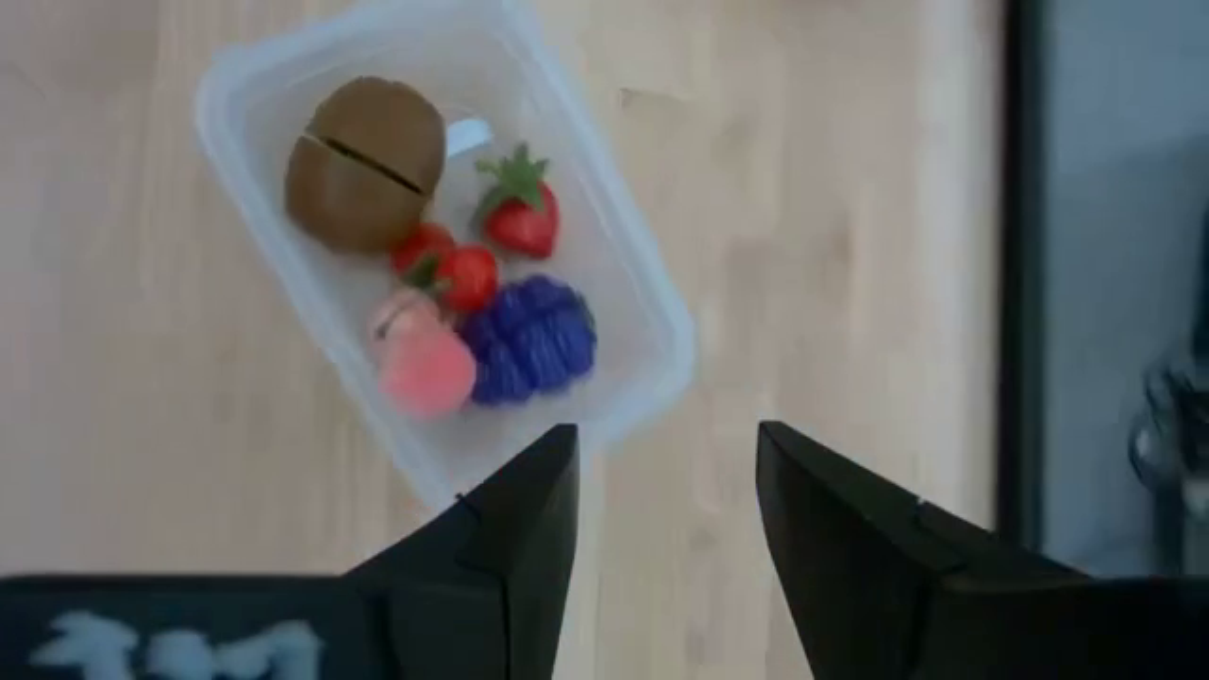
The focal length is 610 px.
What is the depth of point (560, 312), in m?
0.231
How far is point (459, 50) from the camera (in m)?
0.266
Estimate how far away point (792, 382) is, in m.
0.322
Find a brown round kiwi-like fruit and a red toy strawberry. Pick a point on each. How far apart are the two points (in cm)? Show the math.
Brown round kiwi-like fruit: pixel (367, 159), depth ≈ 20.7 cm
Red toy strawberry: pixel (518, 208), depth ≈ 24.4 cm
Gap in the image plane ≈ 4.7 cm
Depth gap = 24.4 − 20.7 = 3.7 cm
Total distance = √(gap in the image plane² + depth gap²) = √(4.7² + 3.7²) = 6.0 cm
